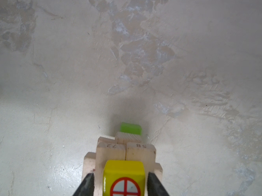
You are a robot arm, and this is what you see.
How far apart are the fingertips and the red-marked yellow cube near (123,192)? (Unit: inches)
Estimated at 0.2 in.
